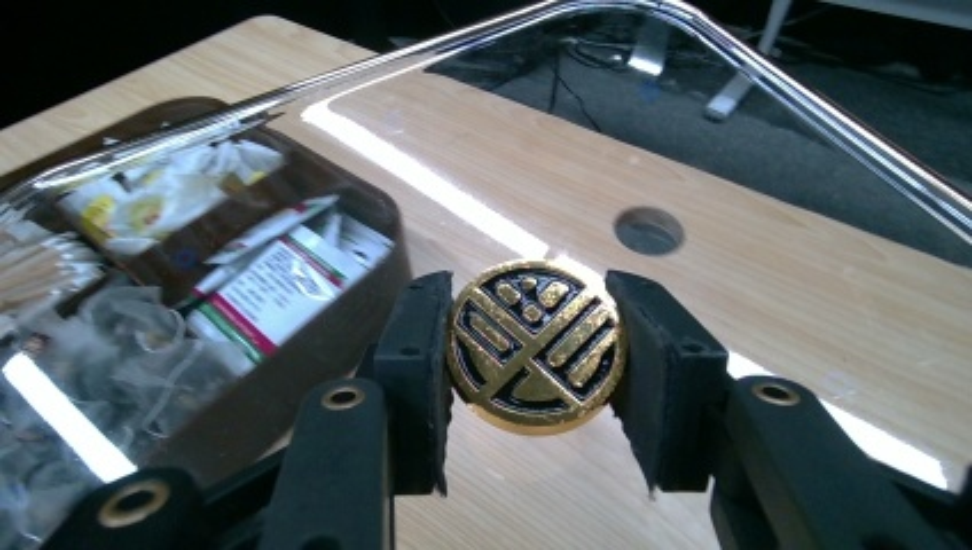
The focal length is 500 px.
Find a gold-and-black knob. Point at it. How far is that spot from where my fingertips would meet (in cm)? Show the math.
Where the fingertips would meet: at (524, 303), depth ~ 11.2 cm
Gold-and-black knob: at (535, 363), depth ~ 8.7 cm
Forward = object depth - fingertip depth = 8.7 - 11.2 = -2.5 cm
Right of the fingertips ~ 0.0 cm
Down from the fingertips ~ 0.9 cm
Total distance = sqrt(forward**2 + right**2 + down**2) = sqrt((-2.5)**2 + 0.0**2 + 0.9**2) = 2.7 cm
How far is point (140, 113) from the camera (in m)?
0.367
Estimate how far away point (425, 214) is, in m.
0.377
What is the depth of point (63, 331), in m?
0.247
